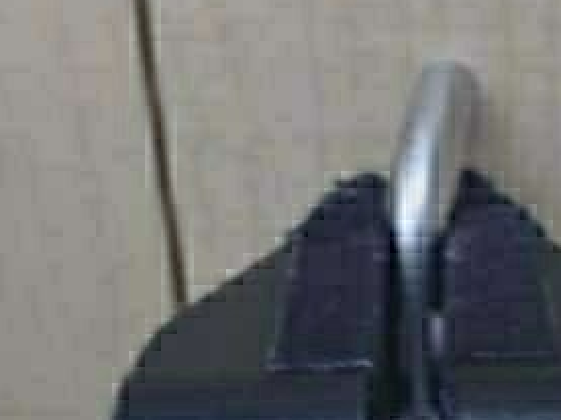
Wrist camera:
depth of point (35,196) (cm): 19.1
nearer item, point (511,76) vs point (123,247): point (511,76)
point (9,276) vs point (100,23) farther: point (9,276)
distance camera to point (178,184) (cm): 18.4
